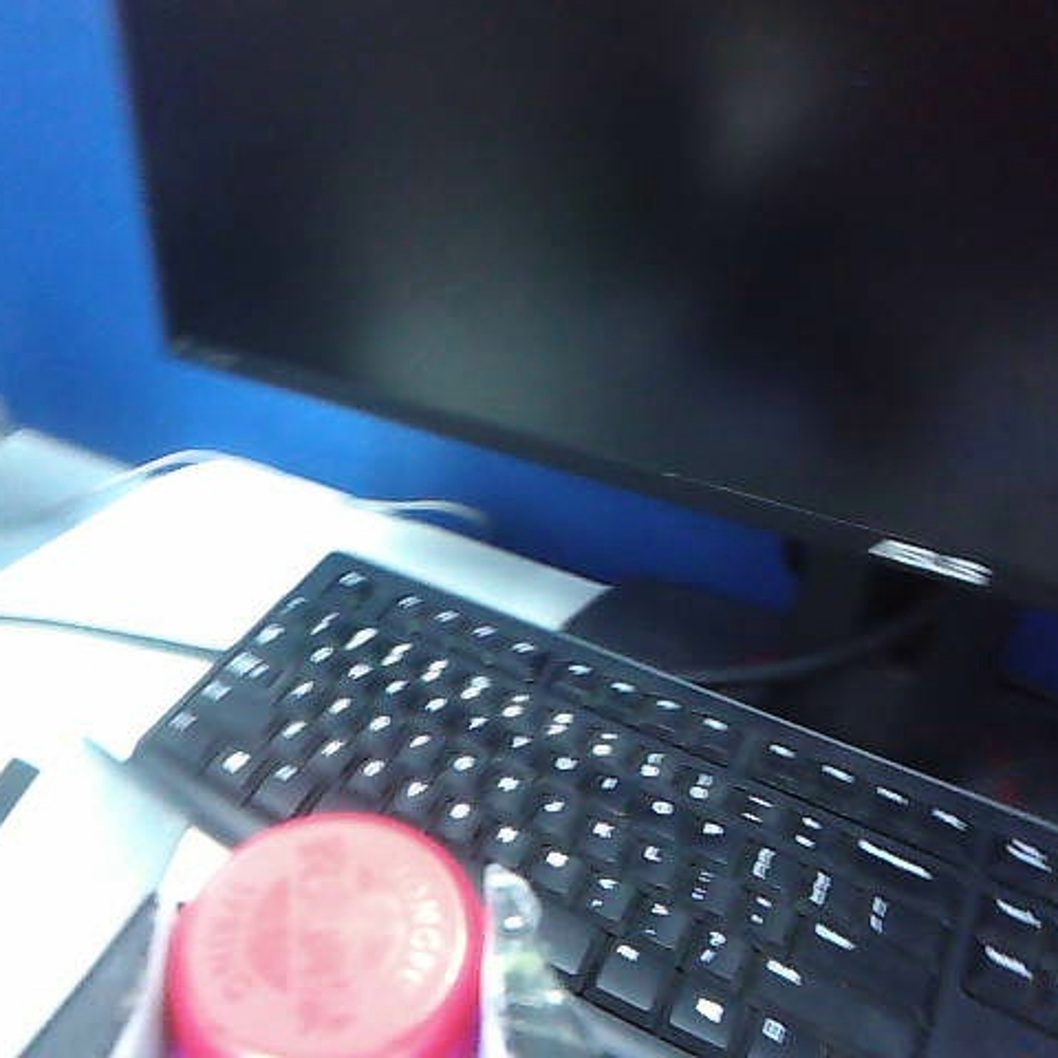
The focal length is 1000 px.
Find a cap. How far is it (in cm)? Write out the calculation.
Pixel: (325, 935)
Opposite edges: (170, 934), (488, 934)
Apparent size = 488 - 170 = 318 px
Physical size ≈ 2.8 cm
Depth = focal length × physical size / apparent size = 1000 × 2.8 / 318 = 8.8 cm
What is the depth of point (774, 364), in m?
0.30
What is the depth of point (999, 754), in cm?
40.3
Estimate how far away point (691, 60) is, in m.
0.27
